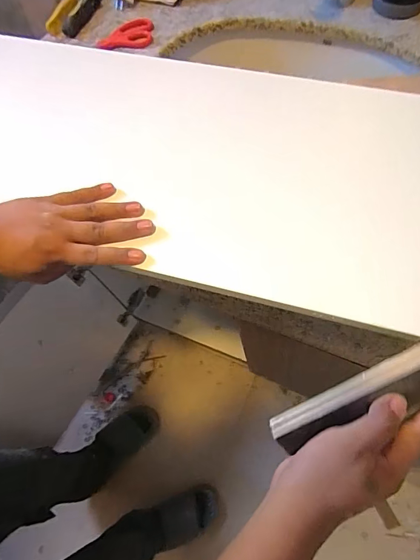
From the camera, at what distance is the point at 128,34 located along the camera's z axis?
608 mm

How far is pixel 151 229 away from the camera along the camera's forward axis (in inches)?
15.05

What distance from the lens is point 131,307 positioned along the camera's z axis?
116.4 cm

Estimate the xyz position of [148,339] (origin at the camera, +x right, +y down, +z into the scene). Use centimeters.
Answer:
(-21.1, 21.3, 130.7)

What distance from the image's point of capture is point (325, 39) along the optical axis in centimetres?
57.7

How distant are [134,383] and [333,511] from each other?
1089 mm

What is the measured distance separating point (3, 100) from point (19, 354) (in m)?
0.539

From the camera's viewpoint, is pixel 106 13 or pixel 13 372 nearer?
pixel 106 13

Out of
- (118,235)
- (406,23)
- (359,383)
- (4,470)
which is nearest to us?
(359,383)

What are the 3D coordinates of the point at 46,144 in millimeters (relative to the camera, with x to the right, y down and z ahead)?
(-298, -254, 693)

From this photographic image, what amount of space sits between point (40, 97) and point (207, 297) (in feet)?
1.443

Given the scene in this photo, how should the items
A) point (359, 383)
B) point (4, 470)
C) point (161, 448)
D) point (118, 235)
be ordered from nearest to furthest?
point (359, 383)
point (118, 235)
point (4, 470)
point (161, 448)

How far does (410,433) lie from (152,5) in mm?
790

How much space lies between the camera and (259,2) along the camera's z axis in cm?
63.6

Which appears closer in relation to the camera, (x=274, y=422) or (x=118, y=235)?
(x=274, y=422)

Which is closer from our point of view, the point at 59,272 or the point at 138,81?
the point at 59,272

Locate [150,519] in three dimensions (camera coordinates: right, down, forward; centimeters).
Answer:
(-14.5, 62.5, 95.2)

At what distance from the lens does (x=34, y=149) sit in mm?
701

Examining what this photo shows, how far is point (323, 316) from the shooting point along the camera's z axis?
0.329 meters

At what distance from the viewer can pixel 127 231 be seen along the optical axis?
15.00 inches

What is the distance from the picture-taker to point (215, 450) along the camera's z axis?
1.093 m

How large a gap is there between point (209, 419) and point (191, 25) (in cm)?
105.0

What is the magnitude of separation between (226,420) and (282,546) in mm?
934
